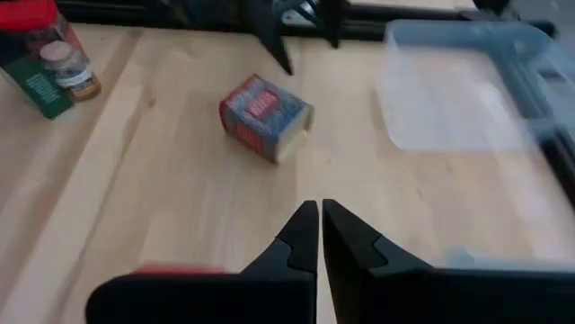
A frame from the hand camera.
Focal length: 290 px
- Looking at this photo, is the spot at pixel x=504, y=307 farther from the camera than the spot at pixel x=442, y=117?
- nope
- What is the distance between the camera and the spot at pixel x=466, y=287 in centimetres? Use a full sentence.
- Measured from the camera, the spot at pixel x=466, y=287 is 3.5 cm away.
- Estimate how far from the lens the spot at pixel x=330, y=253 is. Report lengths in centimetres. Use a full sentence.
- The distance from the camera to the spot at pixel x=330, y=253 is 8.5 cm.
